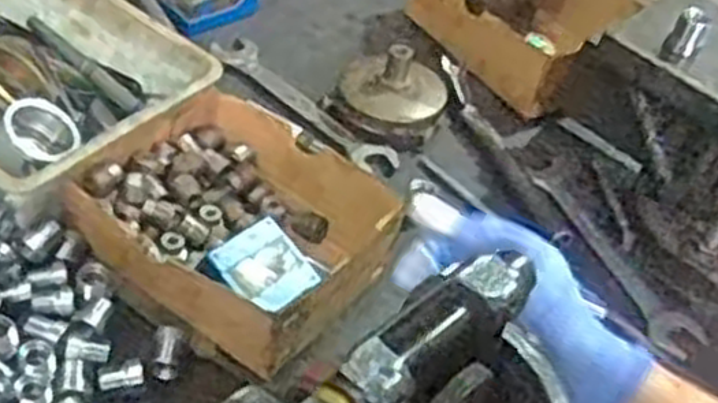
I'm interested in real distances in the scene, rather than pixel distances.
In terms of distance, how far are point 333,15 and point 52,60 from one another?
251 mm

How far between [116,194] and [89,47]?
150 mm

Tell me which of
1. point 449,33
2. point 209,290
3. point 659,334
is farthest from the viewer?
point 449,33

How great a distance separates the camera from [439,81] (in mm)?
727

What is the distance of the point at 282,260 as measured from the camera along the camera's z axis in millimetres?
562

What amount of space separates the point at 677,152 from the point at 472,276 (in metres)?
0.32

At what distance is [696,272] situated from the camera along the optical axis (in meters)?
0.64

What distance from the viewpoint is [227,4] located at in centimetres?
76.9

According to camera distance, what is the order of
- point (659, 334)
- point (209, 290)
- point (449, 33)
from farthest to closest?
point (449, 33)
point (659, 334)
point (209, 290)

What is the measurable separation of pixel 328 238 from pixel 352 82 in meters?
0.15

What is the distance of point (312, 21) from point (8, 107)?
309 mm

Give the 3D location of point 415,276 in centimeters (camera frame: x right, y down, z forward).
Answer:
(2.8, 3.9, 52.2)

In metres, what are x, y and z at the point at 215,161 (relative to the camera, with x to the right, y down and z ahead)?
(-0.092, -0.025, 0.619)

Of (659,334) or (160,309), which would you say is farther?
(659,334)

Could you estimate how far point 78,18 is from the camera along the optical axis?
670 millimetres

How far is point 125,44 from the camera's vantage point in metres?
0.65

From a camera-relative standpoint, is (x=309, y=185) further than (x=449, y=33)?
No

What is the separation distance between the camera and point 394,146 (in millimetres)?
691

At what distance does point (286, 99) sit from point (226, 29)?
0.284 ft

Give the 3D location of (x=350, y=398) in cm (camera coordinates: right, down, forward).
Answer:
(-0.3, 6.5, 32.7)

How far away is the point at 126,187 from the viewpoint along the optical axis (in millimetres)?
573

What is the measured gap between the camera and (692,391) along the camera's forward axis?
0.48 m

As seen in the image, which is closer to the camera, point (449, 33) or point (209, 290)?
point (209, 290)
